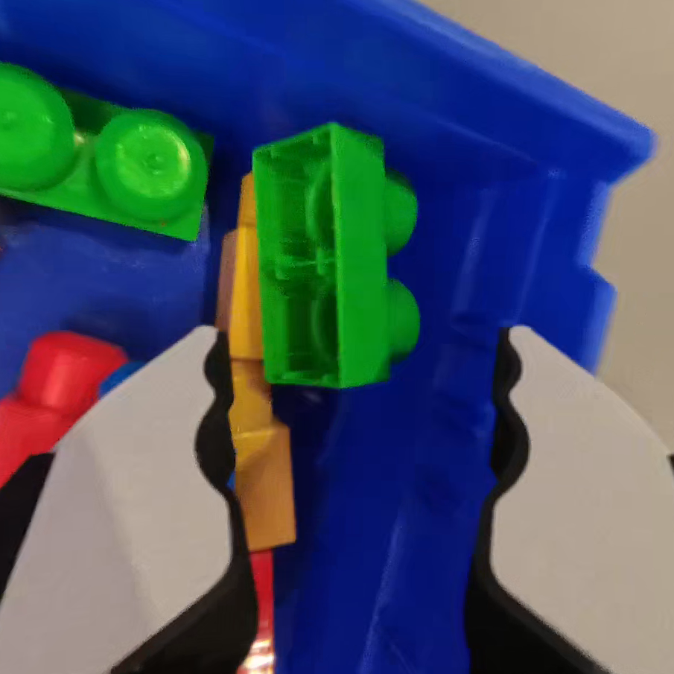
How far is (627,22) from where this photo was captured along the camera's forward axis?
24.9cm

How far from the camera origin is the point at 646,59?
254 mm

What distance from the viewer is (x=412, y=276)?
0.200m

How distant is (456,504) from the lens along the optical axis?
16.0 centimetres

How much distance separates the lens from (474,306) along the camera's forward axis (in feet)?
0.565

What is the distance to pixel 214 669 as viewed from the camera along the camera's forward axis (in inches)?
2.78

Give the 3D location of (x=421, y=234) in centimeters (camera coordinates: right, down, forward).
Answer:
(3.0, -3.3, 20.0)

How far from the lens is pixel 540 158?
14.9cm

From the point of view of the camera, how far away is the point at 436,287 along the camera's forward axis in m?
0.189

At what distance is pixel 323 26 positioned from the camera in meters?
0.120

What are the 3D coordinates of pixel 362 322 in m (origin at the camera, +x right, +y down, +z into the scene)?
(0.008, -0.003, 0.149)
